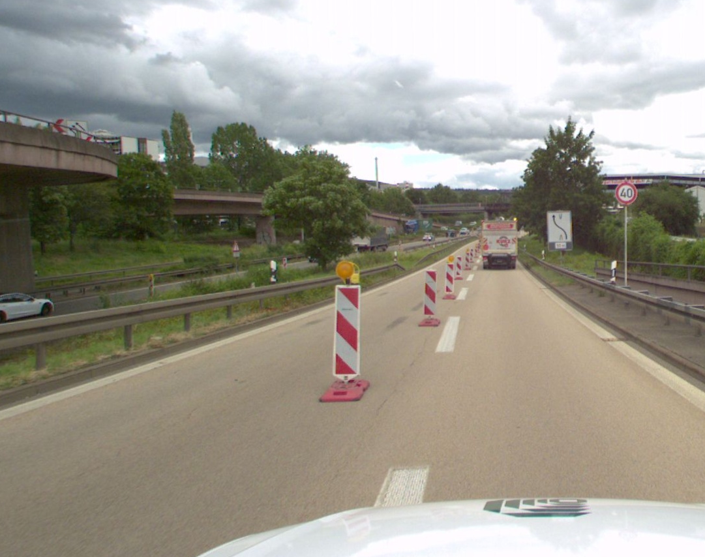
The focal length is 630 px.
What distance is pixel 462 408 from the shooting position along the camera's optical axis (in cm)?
651

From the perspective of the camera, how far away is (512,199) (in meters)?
71.0

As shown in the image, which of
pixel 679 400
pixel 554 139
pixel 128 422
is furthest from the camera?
pixel 554 139

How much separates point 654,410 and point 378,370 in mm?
3703

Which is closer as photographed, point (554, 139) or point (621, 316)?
point (621, 316)

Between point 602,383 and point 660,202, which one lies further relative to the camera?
point 660,202

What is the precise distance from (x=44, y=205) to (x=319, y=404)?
226 ft

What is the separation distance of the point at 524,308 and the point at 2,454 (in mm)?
14398

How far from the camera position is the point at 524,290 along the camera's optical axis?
2596 centimetres

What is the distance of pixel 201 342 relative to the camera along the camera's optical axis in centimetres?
1302

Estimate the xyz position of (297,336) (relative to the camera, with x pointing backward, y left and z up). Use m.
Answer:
(-13.63, 0.94, -1.15)

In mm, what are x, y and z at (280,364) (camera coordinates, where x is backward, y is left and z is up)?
(-10154, 931, -1267)

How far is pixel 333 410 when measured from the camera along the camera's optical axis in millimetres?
7454

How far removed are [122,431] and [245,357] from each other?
4.44 metres

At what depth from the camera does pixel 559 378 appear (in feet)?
25.7

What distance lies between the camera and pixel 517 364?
9.09 metres

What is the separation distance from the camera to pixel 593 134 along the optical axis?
2190 inches

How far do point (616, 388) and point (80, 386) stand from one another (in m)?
6.79

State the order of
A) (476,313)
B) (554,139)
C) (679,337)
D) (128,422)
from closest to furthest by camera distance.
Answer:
(128,422), (679,337), (476,313), (554,139)

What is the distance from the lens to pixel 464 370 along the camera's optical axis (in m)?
8.88

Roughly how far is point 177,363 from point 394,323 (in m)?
5.76

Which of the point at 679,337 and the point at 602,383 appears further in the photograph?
the point at 679,337

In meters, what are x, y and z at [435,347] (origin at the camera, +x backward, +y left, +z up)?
(-11.20, -1.53, -1.19)
